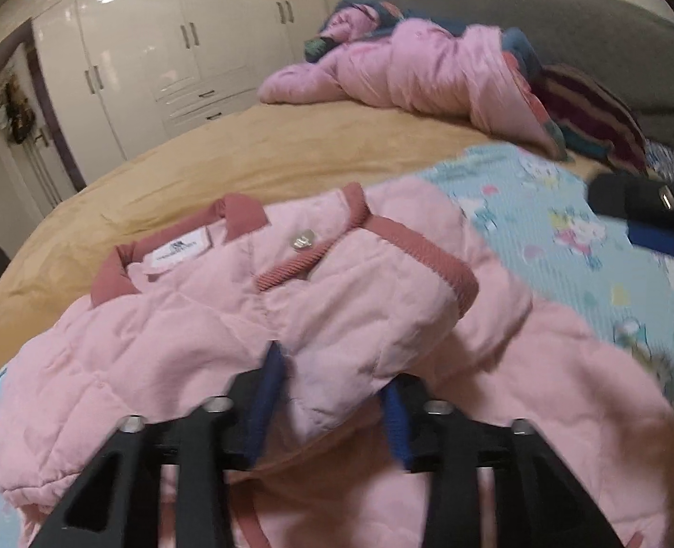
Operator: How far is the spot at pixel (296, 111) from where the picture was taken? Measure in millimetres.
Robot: Somewhere near 976 millimetres.
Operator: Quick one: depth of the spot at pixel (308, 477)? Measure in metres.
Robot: Approximately 0.127 metres.
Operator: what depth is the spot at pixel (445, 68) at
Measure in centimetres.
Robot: Depth: 50.6 centimetres.
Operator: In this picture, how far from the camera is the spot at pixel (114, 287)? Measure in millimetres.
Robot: The camera is 244 millimetres from the spot at pixel (114, 287).
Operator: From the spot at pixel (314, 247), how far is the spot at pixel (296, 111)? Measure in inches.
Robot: 40.9 inches
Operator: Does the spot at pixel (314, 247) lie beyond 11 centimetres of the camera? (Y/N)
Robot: Y
